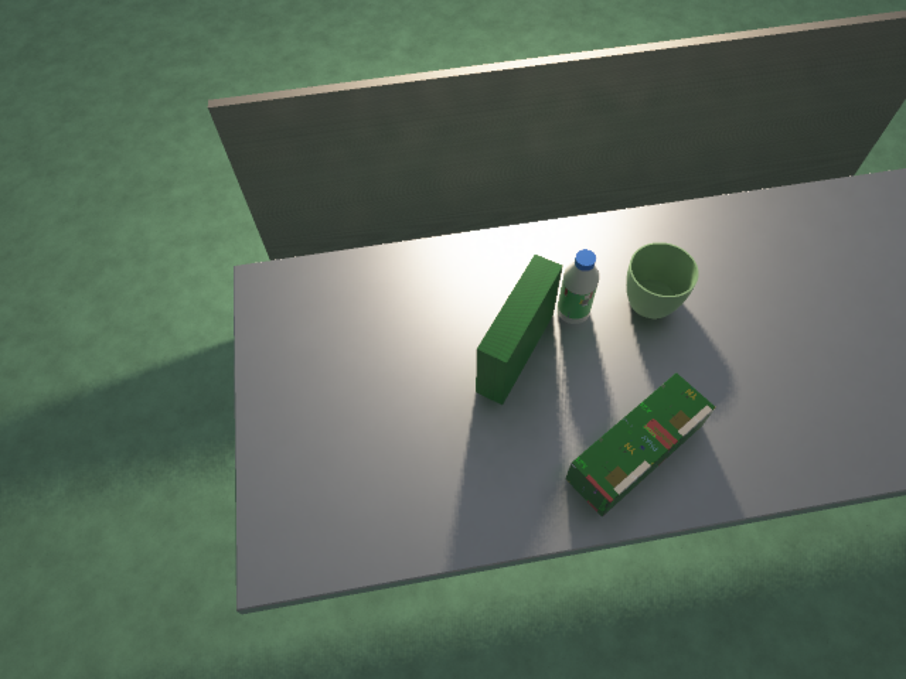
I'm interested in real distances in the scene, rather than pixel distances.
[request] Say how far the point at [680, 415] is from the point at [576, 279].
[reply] 0.239 metres.
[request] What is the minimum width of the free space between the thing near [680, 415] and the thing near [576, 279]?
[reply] 0.166 metres.
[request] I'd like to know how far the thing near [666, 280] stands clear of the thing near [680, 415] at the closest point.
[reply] 0.116 metres.
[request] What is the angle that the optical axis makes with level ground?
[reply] 59°.
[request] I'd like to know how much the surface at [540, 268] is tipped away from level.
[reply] 0°.
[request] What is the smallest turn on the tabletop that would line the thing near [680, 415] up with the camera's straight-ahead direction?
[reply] 52°.
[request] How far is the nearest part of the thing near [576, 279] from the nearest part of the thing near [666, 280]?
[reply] 0.051 metres.
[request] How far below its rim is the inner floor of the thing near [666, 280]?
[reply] 0.078 metres.
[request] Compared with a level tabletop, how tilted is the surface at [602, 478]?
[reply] 0°.
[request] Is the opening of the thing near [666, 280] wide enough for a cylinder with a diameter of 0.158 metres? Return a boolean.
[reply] False
